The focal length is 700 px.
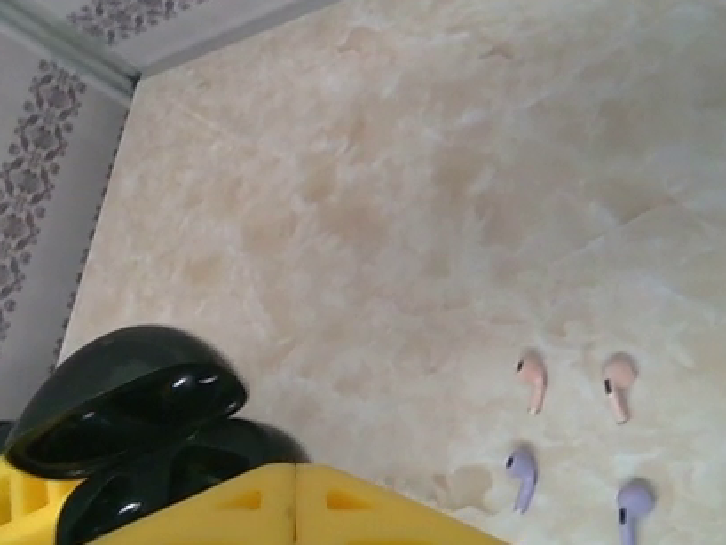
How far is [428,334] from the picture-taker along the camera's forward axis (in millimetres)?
484

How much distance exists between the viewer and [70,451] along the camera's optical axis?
0.408 ft

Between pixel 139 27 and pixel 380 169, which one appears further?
pixel 139 27

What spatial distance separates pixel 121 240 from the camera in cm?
76.1

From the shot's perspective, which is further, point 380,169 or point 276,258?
point 276,258

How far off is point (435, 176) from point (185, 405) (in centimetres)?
42.4

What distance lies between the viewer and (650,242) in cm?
41.5

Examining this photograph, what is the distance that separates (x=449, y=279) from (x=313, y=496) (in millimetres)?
411

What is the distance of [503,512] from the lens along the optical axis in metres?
0.41

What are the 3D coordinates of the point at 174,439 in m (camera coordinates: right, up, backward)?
(-0.033, -0.029, -0.122)

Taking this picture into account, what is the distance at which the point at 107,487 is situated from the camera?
124 mm

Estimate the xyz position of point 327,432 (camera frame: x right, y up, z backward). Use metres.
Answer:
(-0.026, -0.114, -0.507)

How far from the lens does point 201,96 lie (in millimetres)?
759

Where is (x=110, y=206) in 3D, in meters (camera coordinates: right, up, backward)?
(-0.298, 0.078, -0.799)

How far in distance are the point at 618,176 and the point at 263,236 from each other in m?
0.30

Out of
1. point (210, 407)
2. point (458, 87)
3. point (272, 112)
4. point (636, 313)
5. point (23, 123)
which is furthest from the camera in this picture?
point (23, 123)

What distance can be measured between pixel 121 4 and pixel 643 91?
1.961 feet

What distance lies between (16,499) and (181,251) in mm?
558

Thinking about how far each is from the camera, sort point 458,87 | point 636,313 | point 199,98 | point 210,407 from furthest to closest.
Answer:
1. point 199,98
2. point 458,87
3. point 636,313
4. point 210,407

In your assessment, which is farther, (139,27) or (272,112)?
(139,27)

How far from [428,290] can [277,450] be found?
38.3 centimetres

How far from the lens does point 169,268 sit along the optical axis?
68.9 cm

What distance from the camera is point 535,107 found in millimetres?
491
